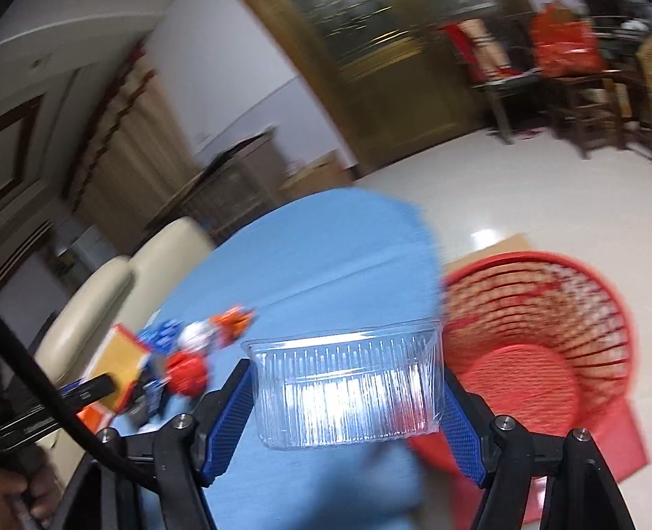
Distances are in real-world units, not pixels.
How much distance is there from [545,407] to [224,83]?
300.1cm

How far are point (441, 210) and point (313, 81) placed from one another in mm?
1605

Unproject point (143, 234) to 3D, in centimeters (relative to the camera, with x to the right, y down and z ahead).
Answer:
(-246.1, -45.1, 332.3)

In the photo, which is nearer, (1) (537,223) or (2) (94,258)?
(1) (537,223)

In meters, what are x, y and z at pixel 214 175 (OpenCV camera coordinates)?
(-0.879, -0.713, 2.090)

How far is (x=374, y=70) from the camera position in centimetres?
201.8

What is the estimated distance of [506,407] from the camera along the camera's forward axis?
27.4cm

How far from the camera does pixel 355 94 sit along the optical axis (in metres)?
2.184

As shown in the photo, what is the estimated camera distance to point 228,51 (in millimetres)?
2027

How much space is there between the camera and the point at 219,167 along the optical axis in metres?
2.053

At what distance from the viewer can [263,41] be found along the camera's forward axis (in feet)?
6.376

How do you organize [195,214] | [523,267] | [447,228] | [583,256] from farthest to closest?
[195,214]
[447,228]
[583,256]
[523,267]

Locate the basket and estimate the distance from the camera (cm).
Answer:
(542, 331), 27.4 cm

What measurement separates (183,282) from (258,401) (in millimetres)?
856

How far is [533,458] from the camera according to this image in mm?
45

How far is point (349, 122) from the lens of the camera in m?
2.339

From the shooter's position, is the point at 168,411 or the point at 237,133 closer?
the point at 168,411

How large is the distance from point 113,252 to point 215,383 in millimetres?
4465

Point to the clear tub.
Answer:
(345, 392)
